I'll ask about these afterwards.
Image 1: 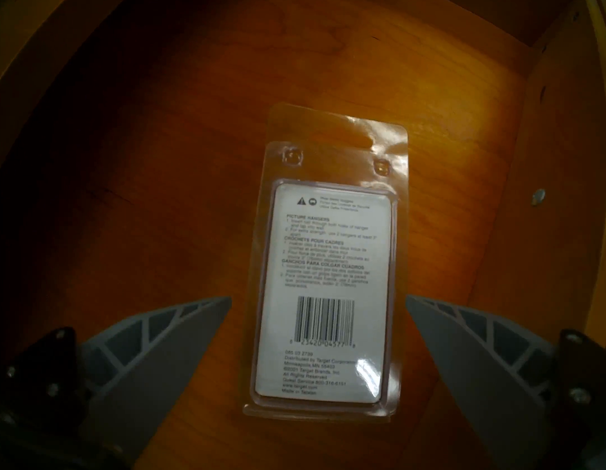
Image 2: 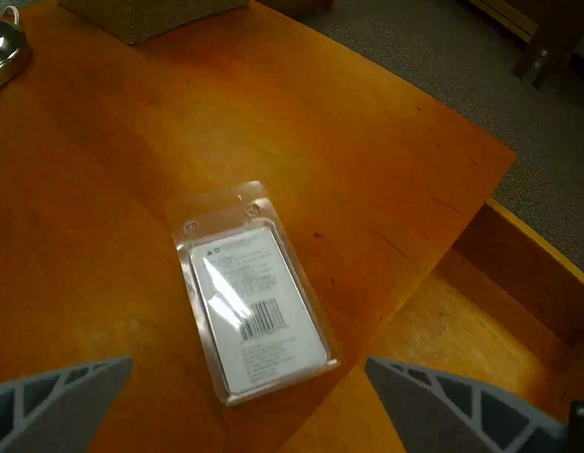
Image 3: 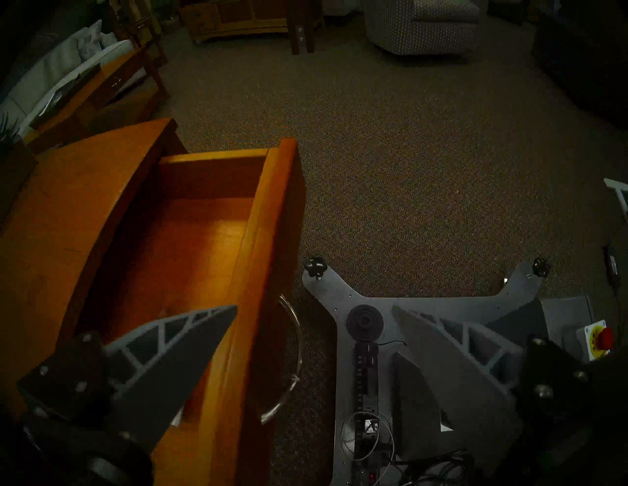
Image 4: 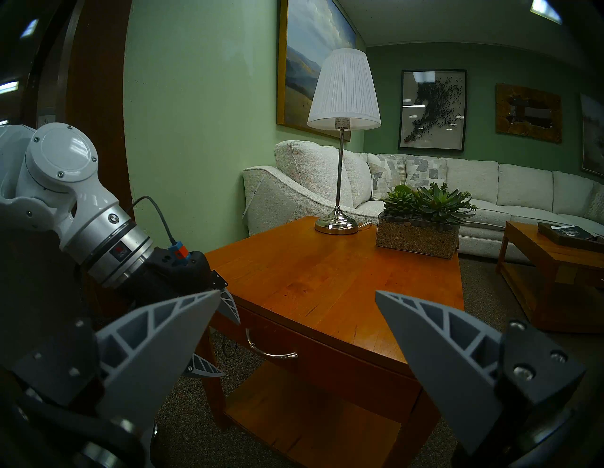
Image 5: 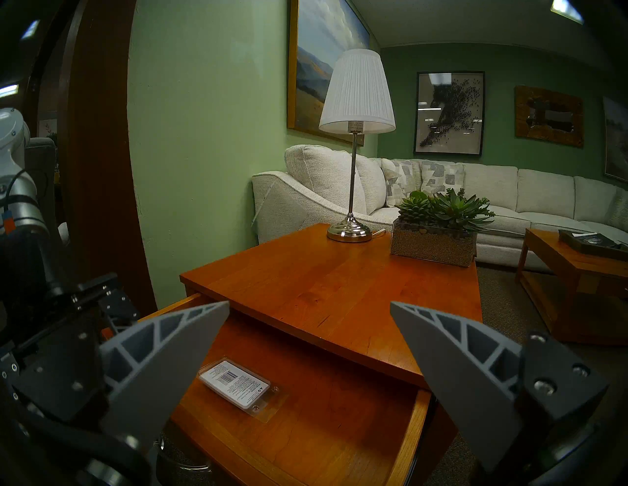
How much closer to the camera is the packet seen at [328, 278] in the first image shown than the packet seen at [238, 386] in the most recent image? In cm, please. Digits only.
20.8
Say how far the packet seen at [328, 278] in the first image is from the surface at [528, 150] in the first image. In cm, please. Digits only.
14.2
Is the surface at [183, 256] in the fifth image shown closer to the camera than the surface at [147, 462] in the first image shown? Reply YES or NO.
NO
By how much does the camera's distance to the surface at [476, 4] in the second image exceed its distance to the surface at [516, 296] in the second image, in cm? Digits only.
198.1
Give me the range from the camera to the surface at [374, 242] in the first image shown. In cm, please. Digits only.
13.0
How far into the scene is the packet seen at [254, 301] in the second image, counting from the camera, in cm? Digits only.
21.0
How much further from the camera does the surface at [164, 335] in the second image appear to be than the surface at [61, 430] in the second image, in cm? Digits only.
13.8
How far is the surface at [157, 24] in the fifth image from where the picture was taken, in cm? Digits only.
61.5
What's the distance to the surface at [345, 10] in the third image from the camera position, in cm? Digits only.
196.8
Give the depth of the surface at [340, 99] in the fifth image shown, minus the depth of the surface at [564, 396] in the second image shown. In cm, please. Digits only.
30.2
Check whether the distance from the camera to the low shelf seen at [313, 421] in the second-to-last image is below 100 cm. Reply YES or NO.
YES
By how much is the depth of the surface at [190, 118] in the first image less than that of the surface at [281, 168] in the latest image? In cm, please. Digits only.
119.2
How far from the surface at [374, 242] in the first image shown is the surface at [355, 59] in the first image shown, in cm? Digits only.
12.2
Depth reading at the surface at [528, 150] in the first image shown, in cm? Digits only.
13.9
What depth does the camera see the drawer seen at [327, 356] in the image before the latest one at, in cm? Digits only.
31.7
